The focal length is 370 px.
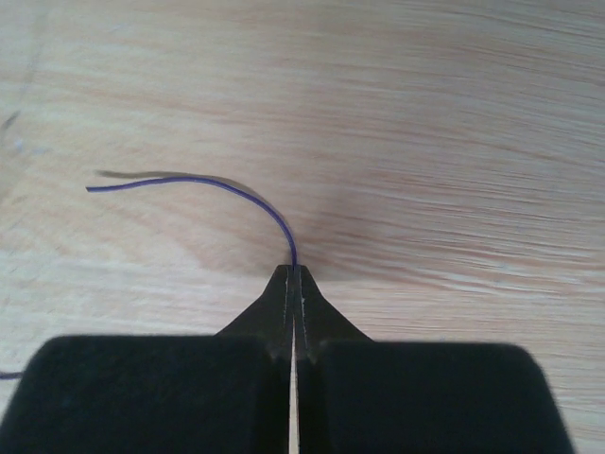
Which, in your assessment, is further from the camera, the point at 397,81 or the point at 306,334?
the point at 397,81

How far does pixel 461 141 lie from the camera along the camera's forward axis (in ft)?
0.45

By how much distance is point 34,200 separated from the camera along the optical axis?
138mm

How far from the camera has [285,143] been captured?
13.4 centimetres

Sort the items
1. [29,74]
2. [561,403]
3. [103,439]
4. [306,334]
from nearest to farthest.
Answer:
[103,439]
[306,334]
[29,74]
[561,403]

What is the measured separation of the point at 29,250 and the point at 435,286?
163 mm

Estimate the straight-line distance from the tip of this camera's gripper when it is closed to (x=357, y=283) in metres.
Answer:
0.03

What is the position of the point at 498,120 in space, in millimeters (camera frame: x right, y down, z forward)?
(70, -39, 134)

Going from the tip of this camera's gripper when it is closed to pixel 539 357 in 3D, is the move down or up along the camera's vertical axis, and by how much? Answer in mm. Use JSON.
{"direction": "down", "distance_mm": 41}

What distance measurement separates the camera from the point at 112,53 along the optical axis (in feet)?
0.40

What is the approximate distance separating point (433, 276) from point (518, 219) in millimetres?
40

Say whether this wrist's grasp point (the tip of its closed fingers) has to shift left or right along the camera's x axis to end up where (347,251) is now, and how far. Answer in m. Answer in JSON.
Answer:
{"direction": "right", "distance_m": 0.023}

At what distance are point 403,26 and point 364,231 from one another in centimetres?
7.3

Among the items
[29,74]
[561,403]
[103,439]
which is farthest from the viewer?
[561,403]

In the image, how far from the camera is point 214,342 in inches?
1.33

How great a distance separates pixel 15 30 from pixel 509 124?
0.17 metres

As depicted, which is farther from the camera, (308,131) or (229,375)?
(308,131)

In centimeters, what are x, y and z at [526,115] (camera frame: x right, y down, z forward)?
(8.0, -4.1, 13.3)

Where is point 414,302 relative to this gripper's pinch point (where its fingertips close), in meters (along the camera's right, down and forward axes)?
(0.052, 0.013, 0.007)

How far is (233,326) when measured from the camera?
8.4 cm

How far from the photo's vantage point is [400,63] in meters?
0.13

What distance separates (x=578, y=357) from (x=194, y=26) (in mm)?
209

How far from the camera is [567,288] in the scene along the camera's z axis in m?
0.16

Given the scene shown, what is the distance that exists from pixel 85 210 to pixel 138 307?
1.75 inches

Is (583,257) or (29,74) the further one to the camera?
(583,257)

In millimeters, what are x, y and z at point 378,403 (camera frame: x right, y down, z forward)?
(6, 14, 31)

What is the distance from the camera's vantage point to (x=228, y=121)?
0.13 metres
